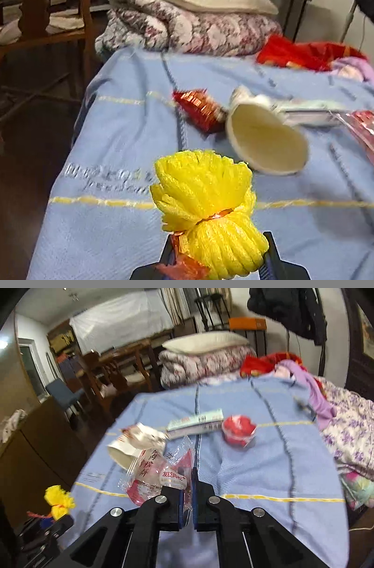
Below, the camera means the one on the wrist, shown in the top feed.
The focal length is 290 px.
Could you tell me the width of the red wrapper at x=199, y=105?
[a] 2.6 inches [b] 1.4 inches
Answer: [b]
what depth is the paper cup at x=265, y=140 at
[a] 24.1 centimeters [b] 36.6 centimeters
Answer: [a]
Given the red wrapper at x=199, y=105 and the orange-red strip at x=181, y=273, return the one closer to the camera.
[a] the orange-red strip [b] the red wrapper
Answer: [a]
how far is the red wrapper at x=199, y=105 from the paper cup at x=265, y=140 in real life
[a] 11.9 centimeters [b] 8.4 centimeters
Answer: [b]
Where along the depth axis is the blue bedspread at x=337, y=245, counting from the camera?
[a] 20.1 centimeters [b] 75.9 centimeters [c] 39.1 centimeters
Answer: [a]
